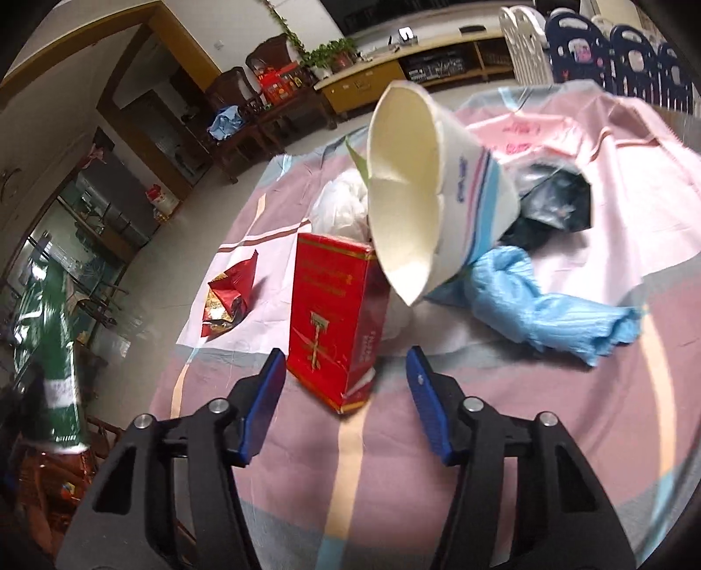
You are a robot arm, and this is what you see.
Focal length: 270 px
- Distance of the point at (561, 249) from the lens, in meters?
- 0.136 meters.
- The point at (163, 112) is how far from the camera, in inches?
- 120.0 inches.
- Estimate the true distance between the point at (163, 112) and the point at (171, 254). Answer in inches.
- 117.7 inches.
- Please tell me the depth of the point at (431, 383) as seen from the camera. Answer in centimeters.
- 8.8 centimeters.
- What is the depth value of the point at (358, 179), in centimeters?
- 18.6 centimeters.
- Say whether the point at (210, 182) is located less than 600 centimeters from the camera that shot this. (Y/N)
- Y.
